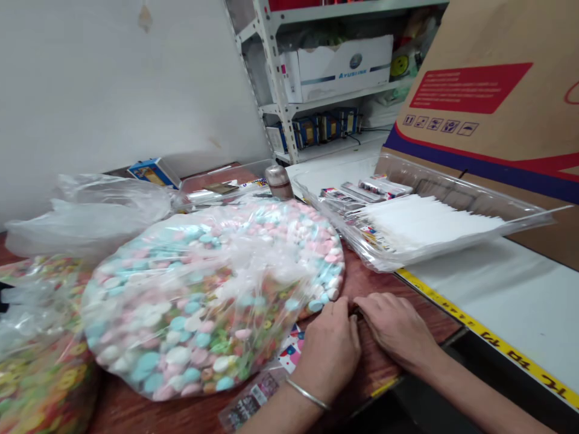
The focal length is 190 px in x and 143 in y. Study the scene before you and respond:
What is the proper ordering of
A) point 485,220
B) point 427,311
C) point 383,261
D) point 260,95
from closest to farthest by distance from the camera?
point 383,261
point 427,311
point 485,220
point 260,95

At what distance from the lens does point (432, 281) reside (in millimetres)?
381

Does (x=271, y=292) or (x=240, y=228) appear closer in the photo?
(x=271, y=292)

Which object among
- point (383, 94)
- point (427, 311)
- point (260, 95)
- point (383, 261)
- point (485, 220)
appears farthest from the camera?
point (383, 94)

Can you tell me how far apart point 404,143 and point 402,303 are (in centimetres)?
54.6

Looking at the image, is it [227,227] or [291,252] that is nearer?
[291,252]

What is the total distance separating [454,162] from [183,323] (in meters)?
0.717

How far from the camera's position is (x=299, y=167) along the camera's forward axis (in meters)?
0.907

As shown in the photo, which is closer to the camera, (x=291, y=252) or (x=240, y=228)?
(x=291, y=252)

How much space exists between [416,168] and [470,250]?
30.6 centimetres

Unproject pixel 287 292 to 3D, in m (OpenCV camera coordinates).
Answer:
(-0.004, 0.196, 0.373)

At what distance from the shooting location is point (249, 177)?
902mm

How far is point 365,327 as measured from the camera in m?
0.326

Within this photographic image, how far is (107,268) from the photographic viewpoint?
0.372m

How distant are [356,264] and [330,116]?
1.063 meters

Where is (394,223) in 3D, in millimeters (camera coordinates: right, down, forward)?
(244, 19, 444)

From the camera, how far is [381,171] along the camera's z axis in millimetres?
649

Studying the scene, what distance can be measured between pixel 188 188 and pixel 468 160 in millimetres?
945

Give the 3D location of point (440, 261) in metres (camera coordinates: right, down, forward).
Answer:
(0.334, 0.130, 0.423)

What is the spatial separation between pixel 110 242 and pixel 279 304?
0.451m

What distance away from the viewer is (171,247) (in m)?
0.401

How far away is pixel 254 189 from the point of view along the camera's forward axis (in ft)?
2.461

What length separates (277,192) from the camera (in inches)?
21.76
